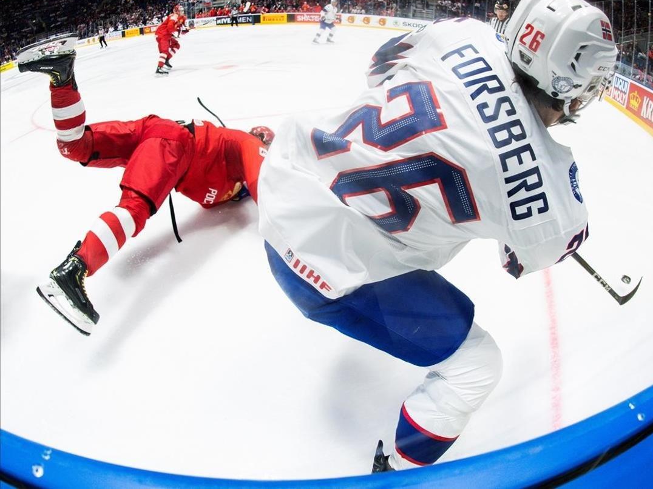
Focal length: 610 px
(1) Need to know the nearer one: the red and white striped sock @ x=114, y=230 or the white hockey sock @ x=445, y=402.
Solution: The white hockey sock is the nearer one.
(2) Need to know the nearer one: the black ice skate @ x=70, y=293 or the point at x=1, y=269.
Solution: The black ice skate @ x=70, y=293 is the nearer one.
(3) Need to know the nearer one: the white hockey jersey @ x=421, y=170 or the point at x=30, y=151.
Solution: The white hockey jersey @ x=421, y=170 is the nearer one.
